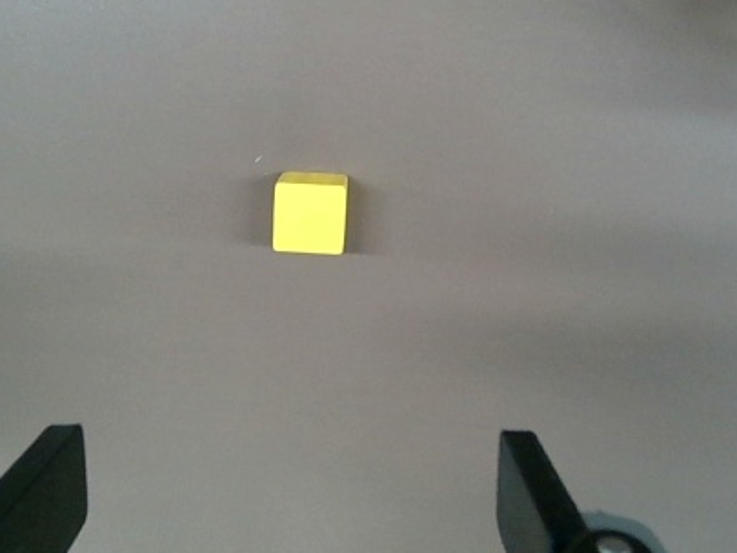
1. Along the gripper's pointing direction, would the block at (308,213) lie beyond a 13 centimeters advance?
yes
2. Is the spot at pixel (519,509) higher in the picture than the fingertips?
no
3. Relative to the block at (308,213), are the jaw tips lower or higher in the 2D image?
lower
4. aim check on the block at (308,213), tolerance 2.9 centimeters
yes
